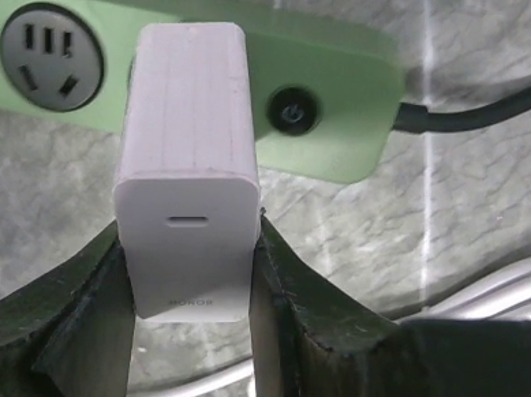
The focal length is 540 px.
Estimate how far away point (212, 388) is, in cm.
28.0
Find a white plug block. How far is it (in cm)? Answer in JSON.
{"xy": [189, 180], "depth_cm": 10.3}
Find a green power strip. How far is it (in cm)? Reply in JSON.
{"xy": [343, 62], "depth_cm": 15.8}
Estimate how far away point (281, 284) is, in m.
0.094
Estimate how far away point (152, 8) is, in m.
0.164
